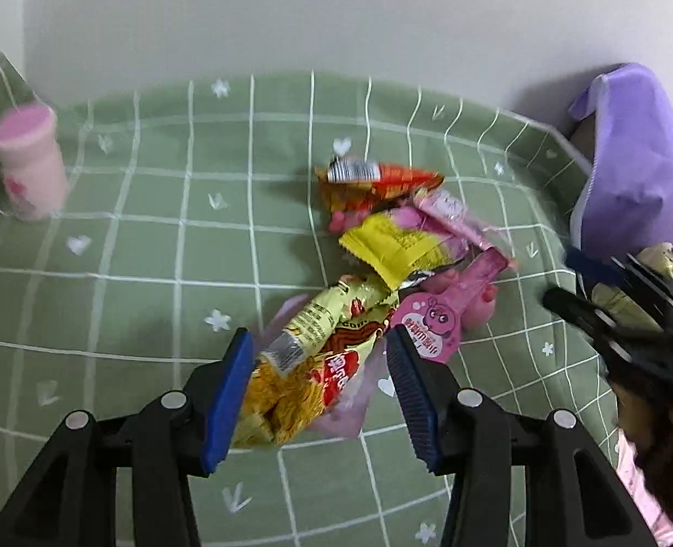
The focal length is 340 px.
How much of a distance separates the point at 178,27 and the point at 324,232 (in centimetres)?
21.9

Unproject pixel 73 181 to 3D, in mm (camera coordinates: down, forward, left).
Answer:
(-73, 206, 213)

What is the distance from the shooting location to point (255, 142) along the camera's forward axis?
26.5cm

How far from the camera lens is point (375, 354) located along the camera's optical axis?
0.705 ft

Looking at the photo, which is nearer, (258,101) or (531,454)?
(531,454)

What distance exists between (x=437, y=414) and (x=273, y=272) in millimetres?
175

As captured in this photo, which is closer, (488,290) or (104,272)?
(104,272)

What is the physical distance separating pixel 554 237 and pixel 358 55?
0.924 ft

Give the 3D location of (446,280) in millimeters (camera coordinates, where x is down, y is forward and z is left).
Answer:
(6, 251, -85)

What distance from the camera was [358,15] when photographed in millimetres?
234

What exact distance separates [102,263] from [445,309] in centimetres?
24.5

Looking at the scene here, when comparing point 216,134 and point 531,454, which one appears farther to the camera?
point 216,134

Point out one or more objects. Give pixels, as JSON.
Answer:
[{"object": "pink bottle", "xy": [30, 169]}]

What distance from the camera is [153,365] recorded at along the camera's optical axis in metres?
0.171

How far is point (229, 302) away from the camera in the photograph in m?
0.211

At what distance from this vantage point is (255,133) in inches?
10.37

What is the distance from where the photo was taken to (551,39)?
26.5cm

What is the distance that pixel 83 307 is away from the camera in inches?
6.65
